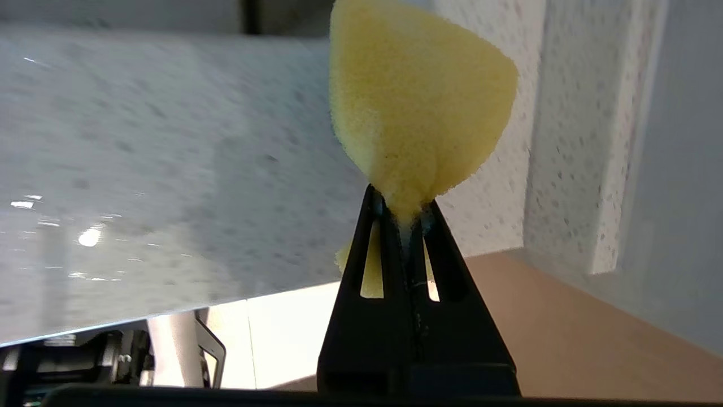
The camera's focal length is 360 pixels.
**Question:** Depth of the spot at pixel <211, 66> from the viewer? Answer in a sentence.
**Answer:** The spot at pixel <211, 66> has a depth from the camera of 130 millimetres.

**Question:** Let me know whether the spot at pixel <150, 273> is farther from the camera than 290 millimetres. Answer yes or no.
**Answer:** no

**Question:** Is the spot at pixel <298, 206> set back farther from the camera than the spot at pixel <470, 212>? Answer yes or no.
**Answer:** no

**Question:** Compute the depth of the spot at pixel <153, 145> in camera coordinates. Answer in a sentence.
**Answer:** The depth of the spot at pixel <153, 145> is 127 millimetres.

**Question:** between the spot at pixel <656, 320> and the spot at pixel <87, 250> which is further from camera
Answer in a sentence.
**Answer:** Out of the spot at pixel <656, 320> and the spot at pixel <87, 250>, the one further from the camera is the spot at pixel <656, 320>.

